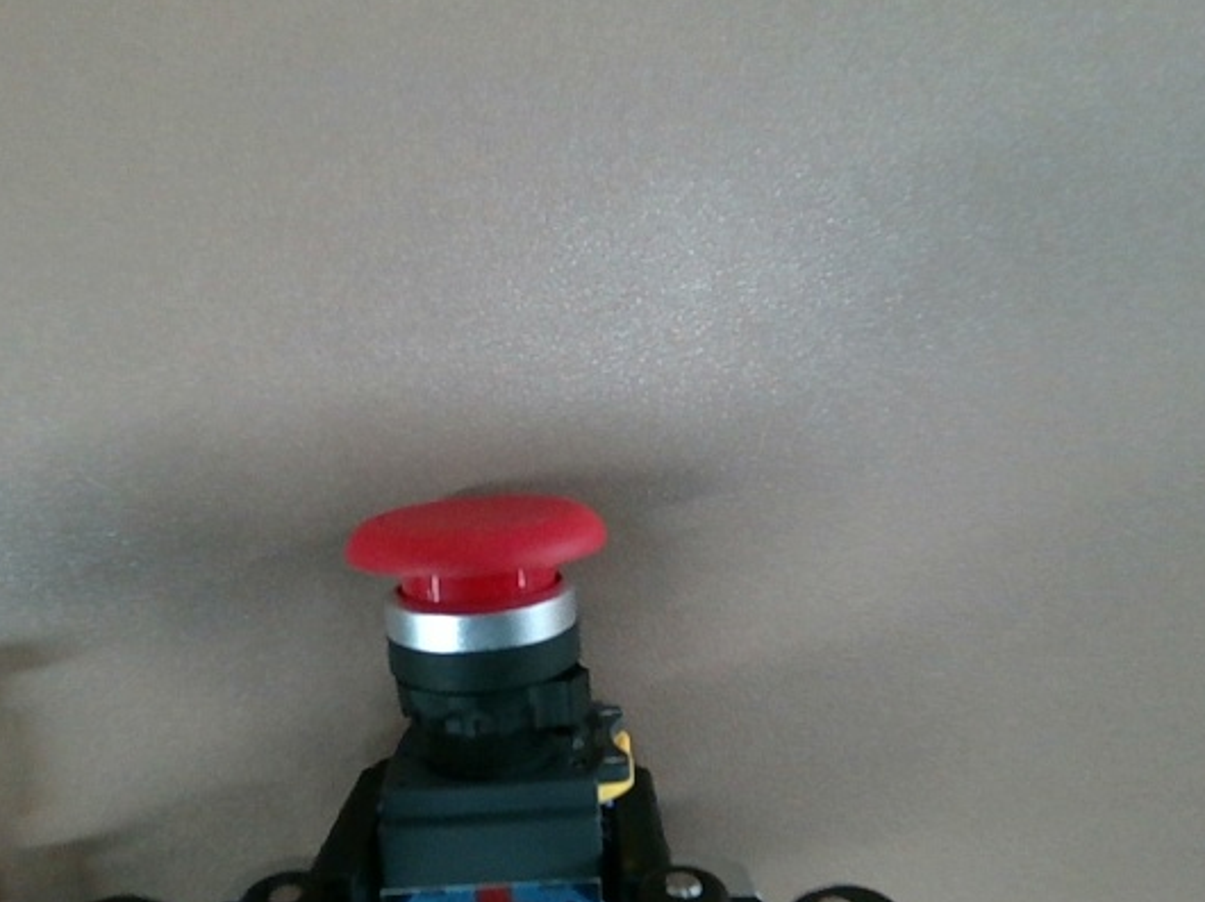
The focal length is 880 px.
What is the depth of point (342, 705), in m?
0.156
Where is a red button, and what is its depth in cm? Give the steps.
Location: (489, 553)
Edges: (346, 554), (587, 554)
Size in the image = 587 − 346 = 241 px
True size ≈ 3.7 cm
Depth = focal length × true size / size in the image = 880 × 3.7 / 241 = 13.5 cm
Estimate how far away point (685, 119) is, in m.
0.148
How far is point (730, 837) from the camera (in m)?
0.160
